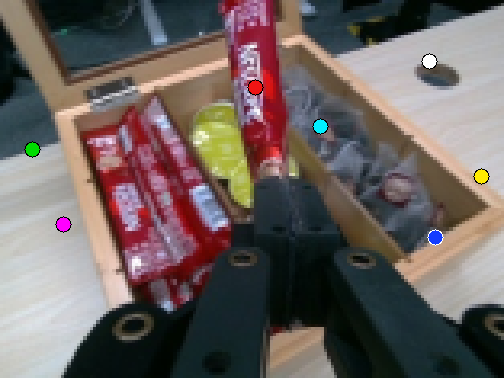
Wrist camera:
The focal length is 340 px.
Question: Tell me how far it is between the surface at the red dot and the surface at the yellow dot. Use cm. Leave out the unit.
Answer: 27.5

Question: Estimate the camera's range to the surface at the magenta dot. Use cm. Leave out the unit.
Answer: 28.5

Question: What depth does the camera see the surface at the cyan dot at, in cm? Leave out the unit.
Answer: 26.1

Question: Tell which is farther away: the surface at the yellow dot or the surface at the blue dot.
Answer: surface at the yellow dot

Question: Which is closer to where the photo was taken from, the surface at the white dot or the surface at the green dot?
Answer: surface at the white dot

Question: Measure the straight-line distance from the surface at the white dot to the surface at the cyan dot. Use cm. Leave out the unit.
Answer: 25.0

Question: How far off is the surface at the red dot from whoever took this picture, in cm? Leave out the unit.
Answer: 13.2

